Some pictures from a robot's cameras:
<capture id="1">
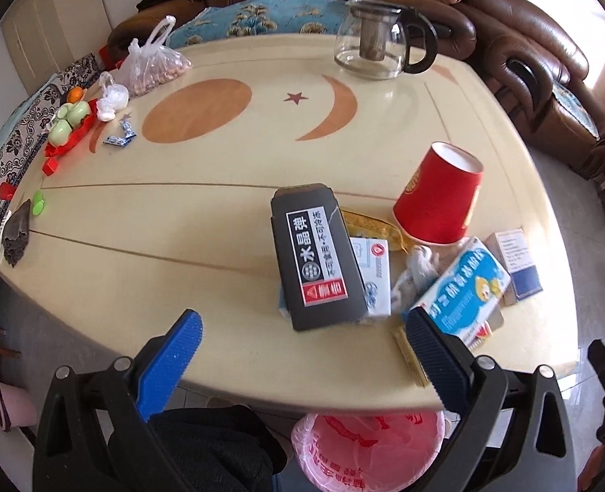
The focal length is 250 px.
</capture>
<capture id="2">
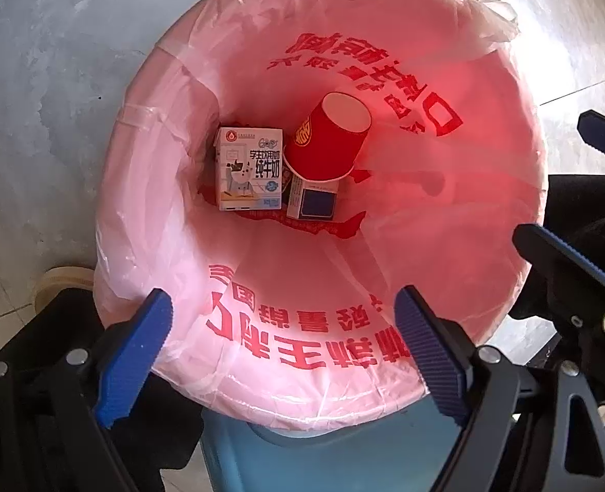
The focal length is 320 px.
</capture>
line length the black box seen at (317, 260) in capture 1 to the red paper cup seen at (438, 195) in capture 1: 12cm
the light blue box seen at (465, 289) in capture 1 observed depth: 18cm
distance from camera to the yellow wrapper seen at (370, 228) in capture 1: 22cm
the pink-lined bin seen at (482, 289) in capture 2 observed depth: 20cm
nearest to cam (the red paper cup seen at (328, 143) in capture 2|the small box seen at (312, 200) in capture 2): the red paper cup
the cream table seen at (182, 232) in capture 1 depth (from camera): 26cm
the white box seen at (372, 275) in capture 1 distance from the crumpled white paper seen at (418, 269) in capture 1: 5cm
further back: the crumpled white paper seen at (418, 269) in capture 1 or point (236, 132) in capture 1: point (236, 132) in capture 1
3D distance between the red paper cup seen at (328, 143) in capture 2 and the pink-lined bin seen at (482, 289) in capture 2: 20cm
